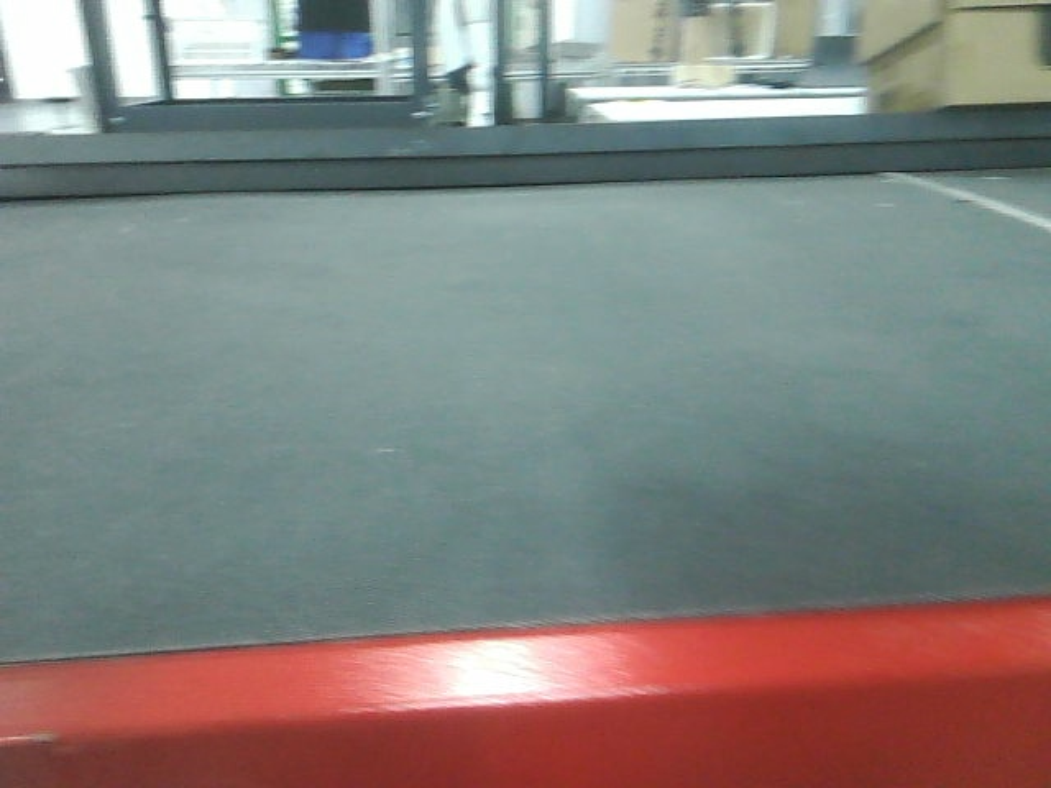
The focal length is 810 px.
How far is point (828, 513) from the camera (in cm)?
34.6
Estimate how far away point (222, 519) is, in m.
0.356
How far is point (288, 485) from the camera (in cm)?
38.3
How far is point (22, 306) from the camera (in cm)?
64.3
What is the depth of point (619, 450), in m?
0.404
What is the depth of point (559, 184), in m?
1.097
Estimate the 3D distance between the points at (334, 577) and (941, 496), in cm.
26.1
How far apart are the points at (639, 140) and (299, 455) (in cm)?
81.0
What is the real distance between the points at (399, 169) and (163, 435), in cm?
74.2
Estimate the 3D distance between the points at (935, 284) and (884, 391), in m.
0.237
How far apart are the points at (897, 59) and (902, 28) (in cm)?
5.0
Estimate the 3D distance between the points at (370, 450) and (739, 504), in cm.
18.4
